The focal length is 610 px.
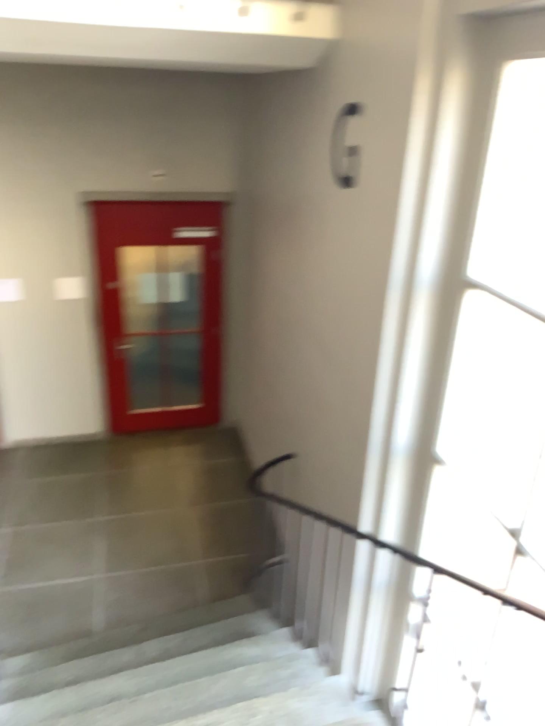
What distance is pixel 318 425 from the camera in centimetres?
381

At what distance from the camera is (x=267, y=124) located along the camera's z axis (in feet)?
15.0

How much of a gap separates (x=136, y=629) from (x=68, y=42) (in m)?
3.40

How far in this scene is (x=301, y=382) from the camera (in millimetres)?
4102

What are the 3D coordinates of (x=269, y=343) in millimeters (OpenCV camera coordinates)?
(-31, -139, 4793)

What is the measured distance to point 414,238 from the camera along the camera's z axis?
2.60 metres

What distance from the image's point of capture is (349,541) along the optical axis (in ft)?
11.2

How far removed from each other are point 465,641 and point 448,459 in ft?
2.53

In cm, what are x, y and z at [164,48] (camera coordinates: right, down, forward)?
(-54, -154, 301)

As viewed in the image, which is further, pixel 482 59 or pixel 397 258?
pixel 397 258

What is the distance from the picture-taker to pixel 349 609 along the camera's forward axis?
3.47m

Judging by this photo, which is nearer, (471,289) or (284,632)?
(471,289)

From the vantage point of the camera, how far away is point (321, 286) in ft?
11.8

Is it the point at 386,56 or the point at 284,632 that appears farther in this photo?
the point at 284,632

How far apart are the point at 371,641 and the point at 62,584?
7.64 ft

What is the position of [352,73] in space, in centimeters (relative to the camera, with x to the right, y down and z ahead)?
(37, -137, 291)

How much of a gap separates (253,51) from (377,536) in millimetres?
2608

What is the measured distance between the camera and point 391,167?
8.54ft

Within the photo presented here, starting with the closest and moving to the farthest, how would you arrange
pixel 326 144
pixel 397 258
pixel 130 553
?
pixel 397 258 < pixel 326 144 < pixel 130 553

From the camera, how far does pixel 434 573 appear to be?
2145mm

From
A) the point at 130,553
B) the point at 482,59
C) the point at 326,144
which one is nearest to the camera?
the point at 482,59

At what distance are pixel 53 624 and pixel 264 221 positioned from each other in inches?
127

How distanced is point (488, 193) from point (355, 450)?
1449 millimetres
